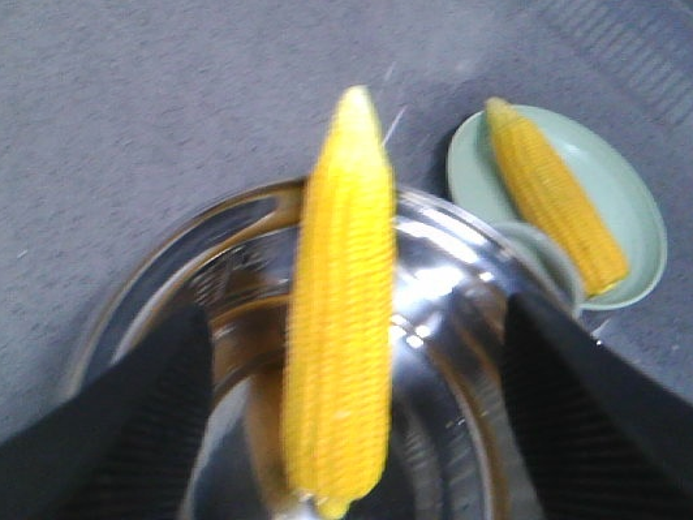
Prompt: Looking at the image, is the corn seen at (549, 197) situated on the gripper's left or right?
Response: right

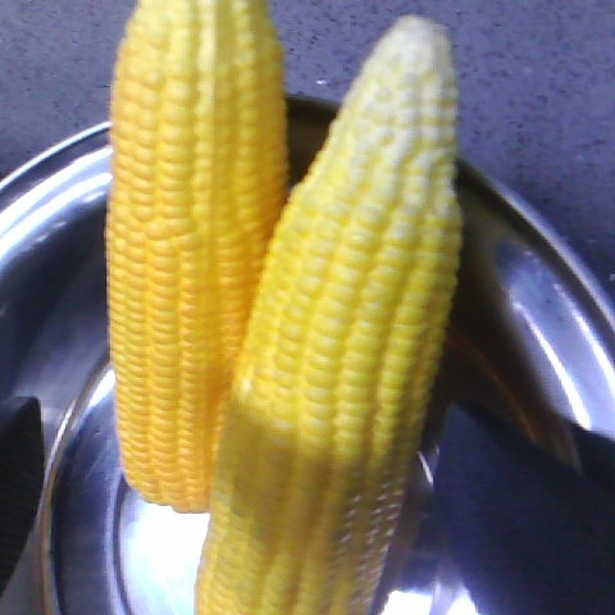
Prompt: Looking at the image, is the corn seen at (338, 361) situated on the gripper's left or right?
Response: right

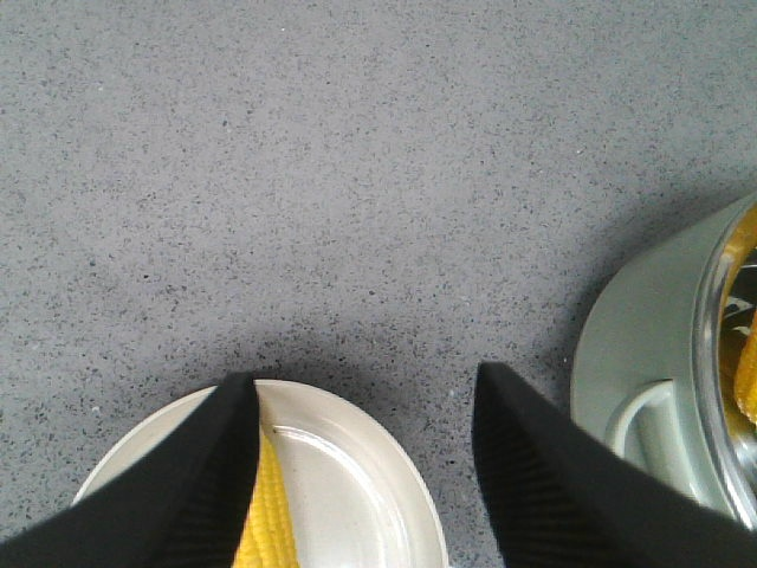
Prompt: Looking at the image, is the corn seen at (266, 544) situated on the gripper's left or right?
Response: left

